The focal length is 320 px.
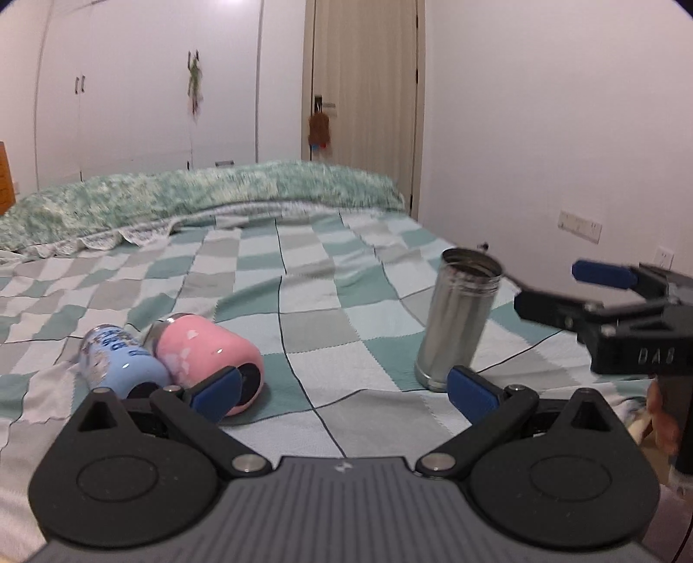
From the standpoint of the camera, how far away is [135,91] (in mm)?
1468

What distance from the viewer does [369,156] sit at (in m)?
2.18

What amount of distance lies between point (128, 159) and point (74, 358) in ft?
6.43

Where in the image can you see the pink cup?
[208, 360]

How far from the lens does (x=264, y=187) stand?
958 millimetres

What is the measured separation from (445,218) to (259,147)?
136.5cm

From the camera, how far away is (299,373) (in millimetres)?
356

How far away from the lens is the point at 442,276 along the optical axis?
29.0cm

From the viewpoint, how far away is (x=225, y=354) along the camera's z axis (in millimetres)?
273

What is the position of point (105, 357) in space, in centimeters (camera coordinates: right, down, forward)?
(-22.9, 6.6, 24.0)

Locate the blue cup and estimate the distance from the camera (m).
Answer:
[117, 364], 0.237 m

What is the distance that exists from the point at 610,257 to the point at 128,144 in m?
2.73

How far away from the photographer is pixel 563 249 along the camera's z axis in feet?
4.27

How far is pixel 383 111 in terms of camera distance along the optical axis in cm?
206.4

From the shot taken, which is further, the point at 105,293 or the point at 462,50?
the point at 462,50

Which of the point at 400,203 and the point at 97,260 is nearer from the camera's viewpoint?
the point at 97,260

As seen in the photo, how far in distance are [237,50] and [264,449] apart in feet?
7.33

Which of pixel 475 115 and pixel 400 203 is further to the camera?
pixel 475 115

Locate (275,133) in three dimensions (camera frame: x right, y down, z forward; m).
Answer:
(-0.466, -1.014, 1.916)
